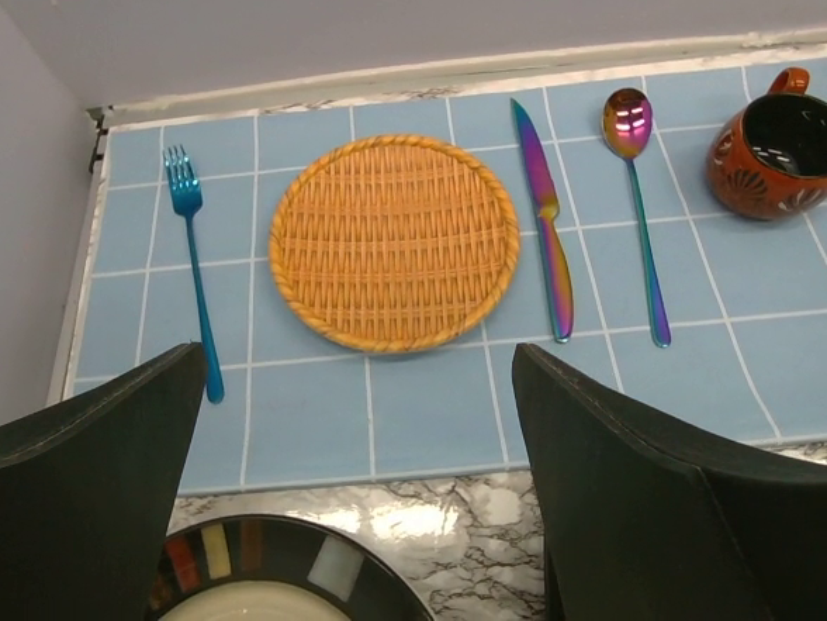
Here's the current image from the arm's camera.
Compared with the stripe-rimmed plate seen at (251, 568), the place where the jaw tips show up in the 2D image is higher.
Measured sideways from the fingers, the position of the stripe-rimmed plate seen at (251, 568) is 2.5 in left.
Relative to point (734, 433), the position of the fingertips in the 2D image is higher.
